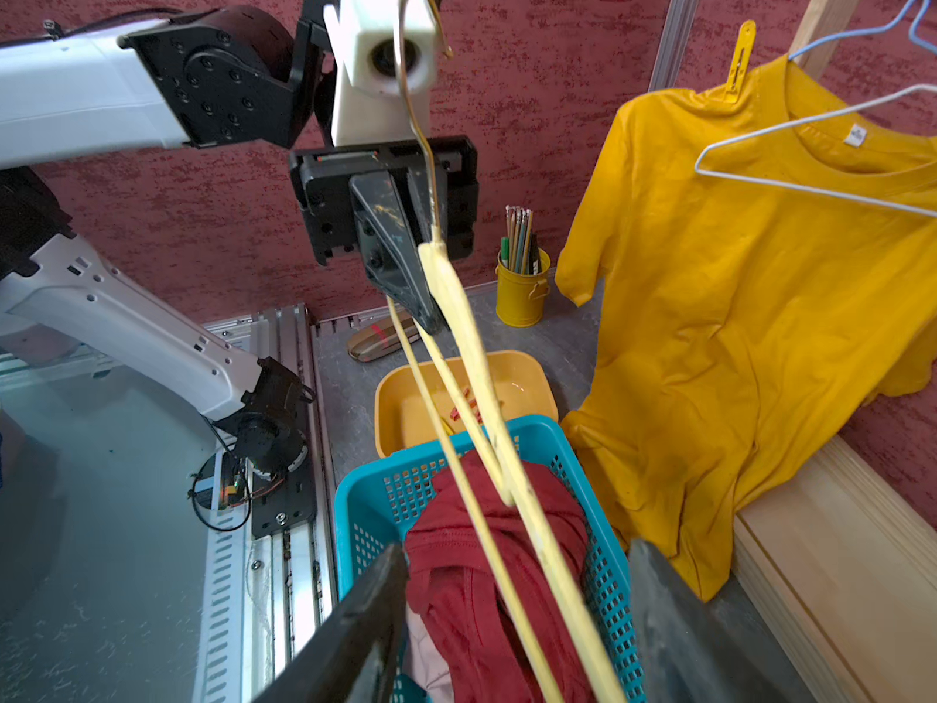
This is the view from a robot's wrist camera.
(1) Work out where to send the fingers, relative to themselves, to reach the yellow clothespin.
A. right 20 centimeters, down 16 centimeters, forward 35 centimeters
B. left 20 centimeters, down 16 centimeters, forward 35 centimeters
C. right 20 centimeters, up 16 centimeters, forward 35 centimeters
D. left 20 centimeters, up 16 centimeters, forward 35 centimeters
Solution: C
